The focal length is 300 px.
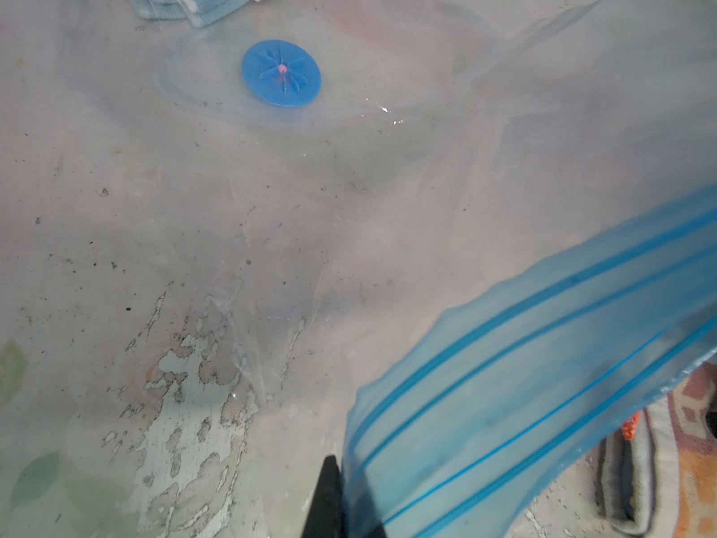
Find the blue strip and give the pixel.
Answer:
[526,396]

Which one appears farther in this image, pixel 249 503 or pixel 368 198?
pixel 368 198

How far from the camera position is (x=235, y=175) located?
0.195 metres

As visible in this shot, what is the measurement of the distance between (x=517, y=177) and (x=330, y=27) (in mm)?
181

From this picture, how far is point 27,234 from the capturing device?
158 mm

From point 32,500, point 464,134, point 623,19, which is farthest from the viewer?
point 623,19

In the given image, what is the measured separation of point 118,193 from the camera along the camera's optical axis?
0.573ft

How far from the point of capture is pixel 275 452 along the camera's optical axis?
16.5 centimetres

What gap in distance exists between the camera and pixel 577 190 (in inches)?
10.51

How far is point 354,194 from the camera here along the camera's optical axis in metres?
0.213

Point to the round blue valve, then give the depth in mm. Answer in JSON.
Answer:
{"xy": [280, 73], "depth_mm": 219}

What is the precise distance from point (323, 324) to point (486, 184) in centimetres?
16.3

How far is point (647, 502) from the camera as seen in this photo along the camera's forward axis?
0.626 ft

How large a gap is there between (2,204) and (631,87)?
49.7 centimetres

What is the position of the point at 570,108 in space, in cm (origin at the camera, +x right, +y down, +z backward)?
(18.5, -13.1, -28.6)

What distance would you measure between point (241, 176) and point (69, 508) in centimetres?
19.1

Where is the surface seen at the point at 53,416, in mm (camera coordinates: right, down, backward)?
(-159, 71, -143)

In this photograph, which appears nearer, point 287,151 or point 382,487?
point 382,487

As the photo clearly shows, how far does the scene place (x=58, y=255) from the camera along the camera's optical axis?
0.160m
